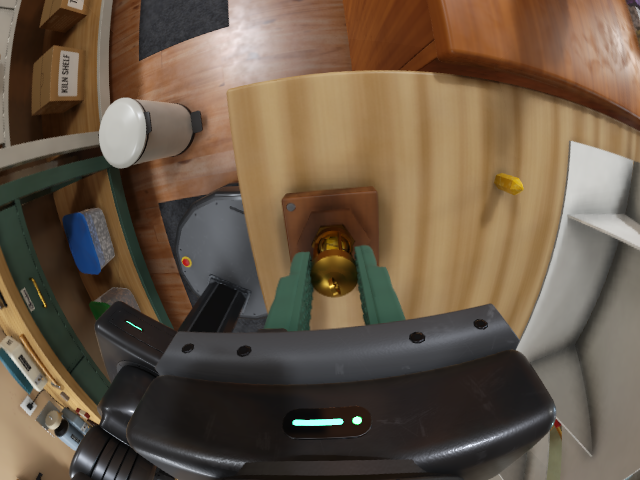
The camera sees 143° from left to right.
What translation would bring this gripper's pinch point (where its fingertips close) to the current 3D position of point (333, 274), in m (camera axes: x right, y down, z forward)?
(-0.001, 0.004, -0.023)

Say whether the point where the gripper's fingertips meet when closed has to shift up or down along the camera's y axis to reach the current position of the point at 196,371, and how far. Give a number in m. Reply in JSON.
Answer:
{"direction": "down", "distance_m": 0.024}

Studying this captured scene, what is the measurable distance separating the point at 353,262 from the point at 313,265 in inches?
0.89

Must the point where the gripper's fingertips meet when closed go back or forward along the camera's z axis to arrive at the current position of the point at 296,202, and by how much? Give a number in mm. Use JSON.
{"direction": "forward", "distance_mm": 24}

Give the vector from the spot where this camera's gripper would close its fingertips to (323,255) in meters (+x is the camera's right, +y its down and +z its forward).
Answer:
(-0.007, -0.006, -0.018)

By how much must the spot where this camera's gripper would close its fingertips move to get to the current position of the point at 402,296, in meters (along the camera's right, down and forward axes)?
(0.072, 0.041, 0.077)

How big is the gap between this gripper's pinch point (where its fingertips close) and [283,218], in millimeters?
72

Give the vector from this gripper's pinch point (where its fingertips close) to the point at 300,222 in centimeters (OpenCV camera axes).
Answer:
(-2.4, -2.8, 3.0)

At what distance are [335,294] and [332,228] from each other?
61 mm

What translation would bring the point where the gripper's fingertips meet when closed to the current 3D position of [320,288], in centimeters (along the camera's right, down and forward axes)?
(-0.9, 1.4, -1.6)

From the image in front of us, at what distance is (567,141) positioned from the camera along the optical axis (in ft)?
0.55

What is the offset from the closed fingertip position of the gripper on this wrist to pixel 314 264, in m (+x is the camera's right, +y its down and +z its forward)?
(-0.012, -0.001, -0.019)

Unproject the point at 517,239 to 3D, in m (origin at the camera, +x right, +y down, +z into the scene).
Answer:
(0.205, -0.001, 0.212)

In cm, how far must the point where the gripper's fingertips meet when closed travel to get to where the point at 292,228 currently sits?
5.0

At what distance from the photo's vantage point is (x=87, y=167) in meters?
0.69

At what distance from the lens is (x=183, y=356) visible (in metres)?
0.07

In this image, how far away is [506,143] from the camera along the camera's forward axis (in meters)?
0.18

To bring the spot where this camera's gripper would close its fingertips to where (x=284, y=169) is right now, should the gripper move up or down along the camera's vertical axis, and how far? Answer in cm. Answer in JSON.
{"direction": "up", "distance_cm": 7.0}

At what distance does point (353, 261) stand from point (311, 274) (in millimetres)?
25

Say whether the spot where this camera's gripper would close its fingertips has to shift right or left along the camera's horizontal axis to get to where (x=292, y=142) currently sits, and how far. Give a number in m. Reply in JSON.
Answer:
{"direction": "left", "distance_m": 0.030}
